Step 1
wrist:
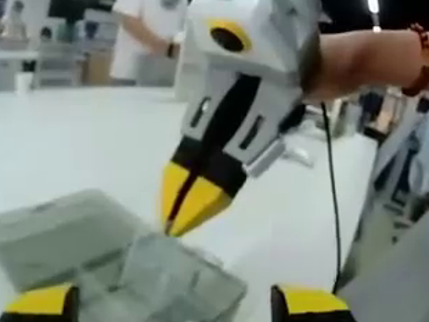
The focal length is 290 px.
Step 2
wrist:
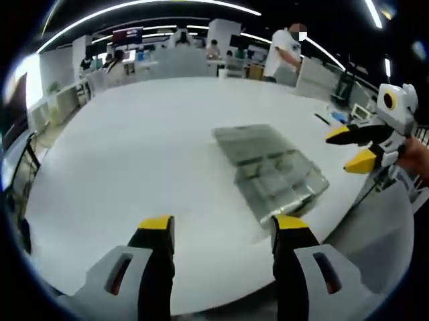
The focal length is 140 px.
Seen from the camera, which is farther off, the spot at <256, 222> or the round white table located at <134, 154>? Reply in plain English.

It's the round white table located at <134, 154>.

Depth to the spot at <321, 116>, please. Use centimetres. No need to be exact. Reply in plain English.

It's about 72 centimetres away.

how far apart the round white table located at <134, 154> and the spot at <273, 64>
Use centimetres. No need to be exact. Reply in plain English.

166 centimetres or so.

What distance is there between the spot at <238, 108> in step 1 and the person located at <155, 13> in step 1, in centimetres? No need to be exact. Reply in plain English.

Best guess: 158 centimetres.

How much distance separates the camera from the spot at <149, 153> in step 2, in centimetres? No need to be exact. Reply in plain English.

30 centimetres or so.

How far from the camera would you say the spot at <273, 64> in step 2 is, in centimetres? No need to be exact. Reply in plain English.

It's roughly 129 centimetres from the lens.

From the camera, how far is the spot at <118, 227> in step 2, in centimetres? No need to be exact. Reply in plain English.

16 centimetres, roughly.

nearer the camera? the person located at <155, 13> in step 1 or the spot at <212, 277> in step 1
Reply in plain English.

The spot at <212, 277> in step 1 is in front.

